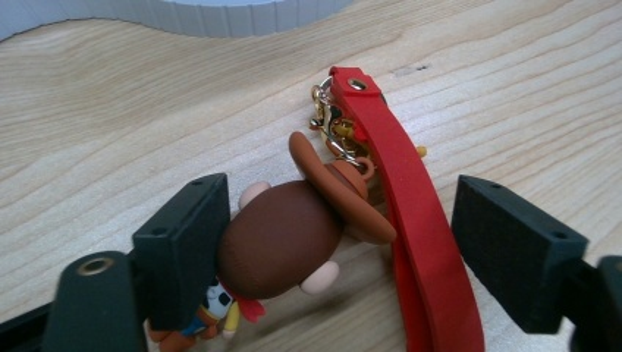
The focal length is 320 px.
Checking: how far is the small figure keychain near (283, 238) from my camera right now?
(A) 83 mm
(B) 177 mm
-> (A)
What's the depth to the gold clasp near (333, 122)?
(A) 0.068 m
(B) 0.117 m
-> (B)
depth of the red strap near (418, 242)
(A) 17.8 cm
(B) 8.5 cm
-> (B)
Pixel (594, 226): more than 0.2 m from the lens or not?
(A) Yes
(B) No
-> (B)
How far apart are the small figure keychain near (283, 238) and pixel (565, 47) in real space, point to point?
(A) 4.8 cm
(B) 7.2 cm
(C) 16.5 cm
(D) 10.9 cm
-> (C)
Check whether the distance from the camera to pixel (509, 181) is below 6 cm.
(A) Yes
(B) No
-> (B)
